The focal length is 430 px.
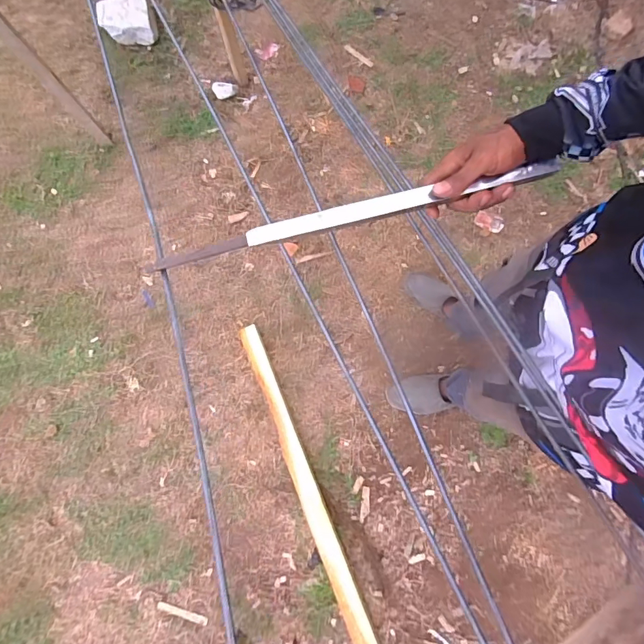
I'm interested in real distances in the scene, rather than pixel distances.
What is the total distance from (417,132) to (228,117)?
0.71 m

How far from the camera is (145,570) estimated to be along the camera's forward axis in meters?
1.29

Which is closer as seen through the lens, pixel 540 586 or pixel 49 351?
pixel 540 586

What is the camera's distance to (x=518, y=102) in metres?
1.48

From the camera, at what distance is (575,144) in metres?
0.40

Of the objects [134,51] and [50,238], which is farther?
[134,51]

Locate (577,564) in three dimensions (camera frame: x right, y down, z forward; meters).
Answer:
(0.682, 0.627, 1.250)

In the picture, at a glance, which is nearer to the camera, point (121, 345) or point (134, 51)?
point (121, 345)

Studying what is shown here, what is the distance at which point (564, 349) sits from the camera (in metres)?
0.41

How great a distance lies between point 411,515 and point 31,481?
3.530ft

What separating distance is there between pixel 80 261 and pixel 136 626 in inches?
41.38

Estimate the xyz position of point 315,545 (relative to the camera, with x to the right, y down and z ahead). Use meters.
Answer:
(-0.016, 0.584, 1.275)

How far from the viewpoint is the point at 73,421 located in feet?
4.48

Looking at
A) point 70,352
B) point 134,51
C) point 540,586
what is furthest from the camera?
point 134,51

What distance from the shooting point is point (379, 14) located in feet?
5.11

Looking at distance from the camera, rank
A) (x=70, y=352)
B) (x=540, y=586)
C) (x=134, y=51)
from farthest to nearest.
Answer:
1. (x=134, y=51)
2. (x=70, y=352)
3. (x=540, y=586)

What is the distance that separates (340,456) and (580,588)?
702mm

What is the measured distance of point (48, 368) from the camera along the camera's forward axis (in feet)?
4.60

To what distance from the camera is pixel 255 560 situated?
1.29 meters

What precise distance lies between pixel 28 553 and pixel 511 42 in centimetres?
230.3

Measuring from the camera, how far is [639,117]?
38.1 cm

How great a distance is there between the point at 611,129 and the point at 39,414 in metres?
1.57

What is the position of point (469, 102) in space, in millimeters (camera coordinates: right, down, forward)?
(555, -824, 1492)
